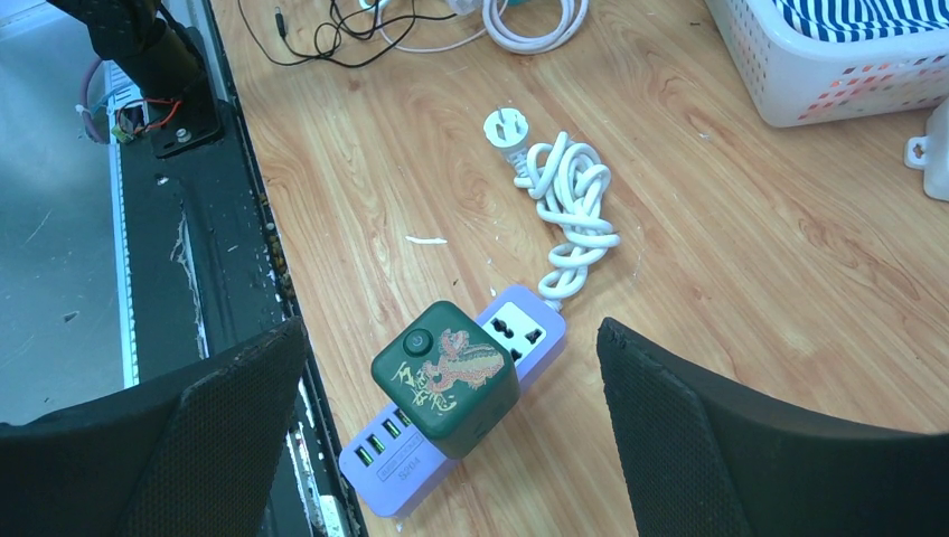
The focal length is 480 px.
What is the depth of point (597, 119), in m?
0.417
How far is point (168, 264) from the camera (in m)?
0.405
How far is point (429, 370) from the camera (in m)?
0.236
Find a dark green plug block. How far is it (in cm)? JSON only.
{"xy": [443, 369], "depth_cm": 23.5}
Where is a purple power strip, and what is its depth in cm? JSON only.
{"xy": [393, 481], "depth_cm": 27.1}
